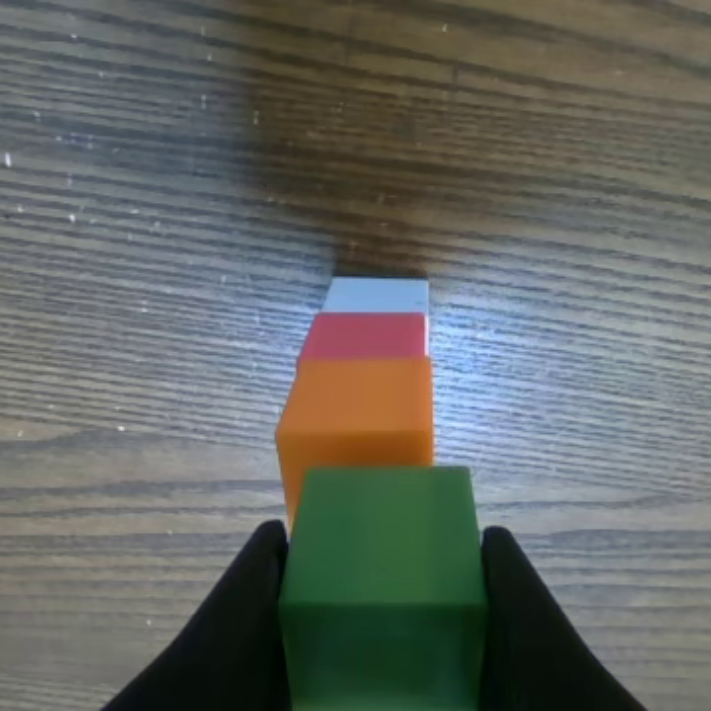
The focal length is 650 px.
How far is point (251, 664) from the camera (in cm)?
7.6
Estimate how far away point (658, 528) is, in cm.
21.0
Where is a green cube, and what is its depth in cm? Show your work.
Location: (384, 595)
Edge pixels: (281, 588), (482, 588)
Apparent span = 482 - 281 = 201 px
Real span ≈ 2.6 cm
Distance from the camera = focal length · real span / apparent span = 650 · 2.6 / 201 = 8.4 cm
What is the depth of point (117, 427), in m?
0.200
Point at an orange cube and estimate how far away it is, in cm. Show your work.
Location: (358, 417)
Edge pixels: (277, 443), (433, 438)
Apparent span = √((433 - 277)² + (443 - 438)²) = 156 px
Real span ≈ 2.6 cm
Distance from the camera = focal length · real span / apparent span = 650 · 2.6 / 156 = 10.8 cm
